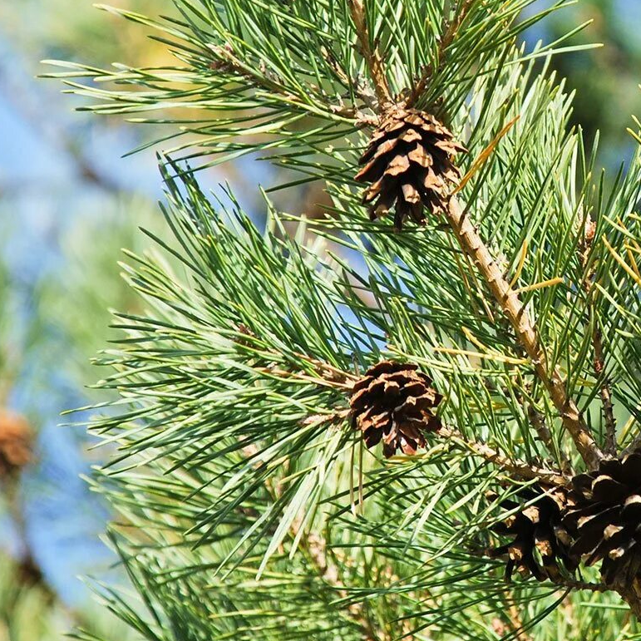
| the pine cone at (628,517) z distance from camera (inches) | 24.1 |
